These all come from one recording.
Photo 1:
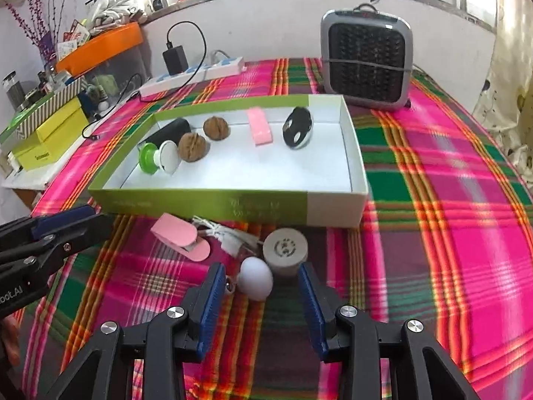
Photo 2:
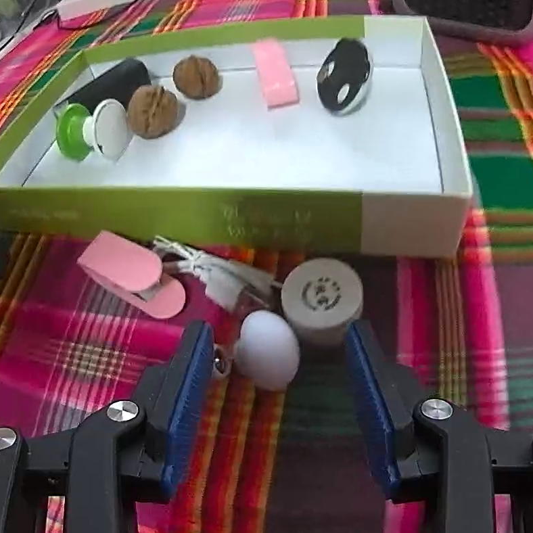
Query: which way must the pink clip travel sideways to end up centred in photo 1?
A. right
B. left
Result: A
